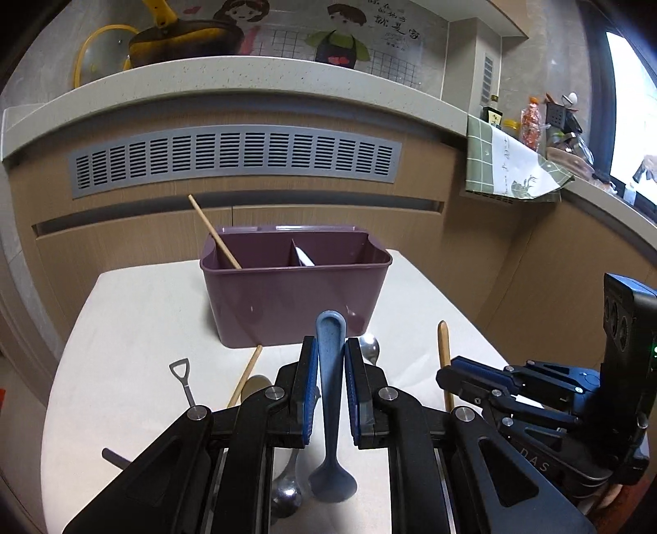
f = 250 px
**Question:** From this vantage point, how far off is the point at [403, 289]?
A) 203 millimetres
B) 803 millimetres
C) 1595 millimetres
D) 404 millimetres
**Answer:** D

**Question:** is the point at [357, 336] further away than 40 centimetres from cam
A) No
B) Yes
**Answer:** A

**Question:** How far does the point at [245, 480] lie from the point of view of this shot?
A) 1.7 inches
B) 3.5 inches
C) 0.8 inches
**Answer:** A

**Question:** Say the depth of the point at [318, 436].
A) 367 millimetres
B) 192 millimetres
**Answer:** B

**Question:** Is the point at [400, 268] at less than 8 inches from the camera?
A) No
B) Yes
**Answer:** A

